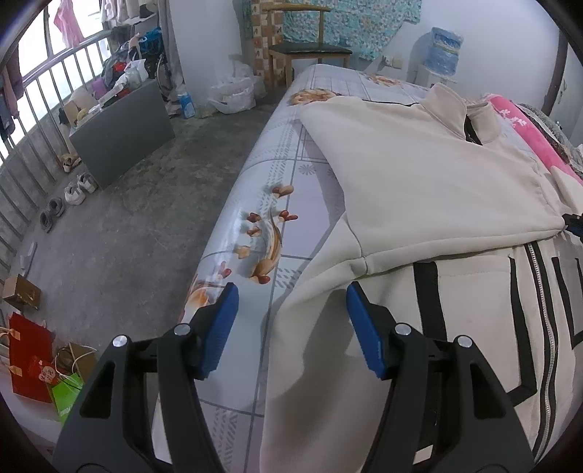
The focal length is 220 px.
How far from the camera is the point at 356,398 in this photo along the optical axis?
0.283 feet

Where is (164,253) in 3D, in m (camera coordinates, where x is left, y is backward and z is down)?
(0.447, -0.684, 0.075)

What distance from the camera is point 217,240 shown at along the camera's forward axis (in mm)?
156

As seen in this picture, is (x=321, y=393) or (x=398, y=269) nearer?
(x=321, y=393)

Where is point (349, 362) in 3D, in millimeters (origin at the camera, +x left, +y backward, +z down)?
(-28, -98, 66)

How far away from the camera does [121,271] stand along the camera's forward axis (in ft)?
2.094

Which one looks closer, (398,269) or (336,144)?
(398,269)

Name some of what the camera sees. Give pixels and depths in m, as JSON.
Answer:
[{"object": "grey box", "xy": [124, 135], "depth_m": 0.823}, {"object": "large cream zip-up jacket", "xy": [429, 175], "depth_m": 0.165}, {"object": "bed sheet", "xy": [285, 204], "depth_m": 0.163}, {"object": "wooden chair", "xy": [305, 46], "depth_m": 0.944}]

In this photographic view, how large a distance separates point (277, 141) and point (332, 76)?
0.916 ft

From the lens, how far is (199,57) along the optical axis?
3.453 feet

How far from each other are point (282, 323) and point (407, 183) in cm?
13.6

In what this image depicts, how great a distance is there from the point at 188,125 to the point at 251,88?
0.459 metres

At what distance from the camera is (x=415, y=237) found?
126mm

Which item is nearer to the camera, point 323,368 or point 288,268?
point 323,368

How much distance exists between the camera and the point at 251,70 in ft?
4.363

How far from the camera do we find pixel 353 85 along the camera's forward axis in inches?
13.30

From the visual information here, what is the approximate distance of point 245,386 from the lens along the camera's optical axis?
0.094 m

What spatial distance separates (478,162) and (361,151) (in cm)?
16.4
